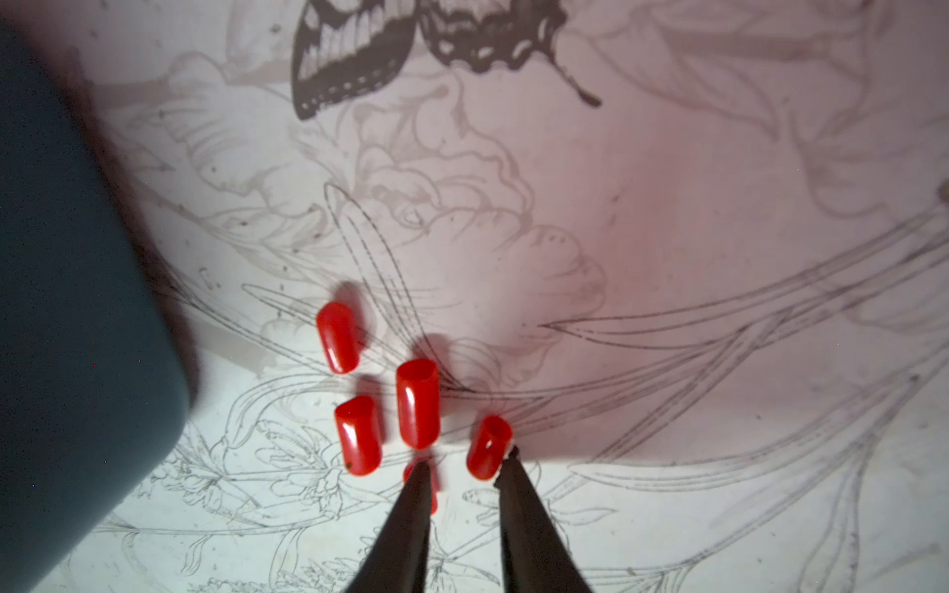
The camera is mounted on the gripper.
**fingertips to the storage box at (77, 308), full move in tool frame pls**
left 0.094 meters, then up 0.049 meters, then forward 0.006 meters

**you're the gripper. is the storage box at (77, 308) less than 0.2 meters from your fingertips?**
yes

